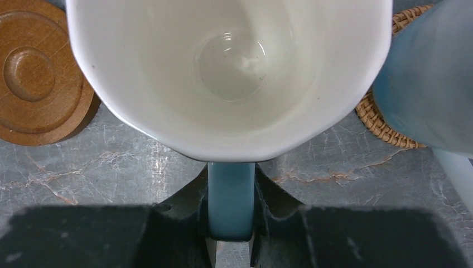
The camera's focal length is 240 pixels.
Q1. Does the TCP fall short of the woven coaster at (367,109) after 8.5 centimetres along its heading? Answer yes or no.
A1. no

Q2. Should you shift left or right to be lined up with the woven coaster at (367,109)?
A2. right

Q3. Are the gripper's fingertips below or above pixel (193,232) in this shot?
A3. above

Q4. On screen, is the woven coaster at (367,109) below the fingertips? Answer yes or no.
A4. no

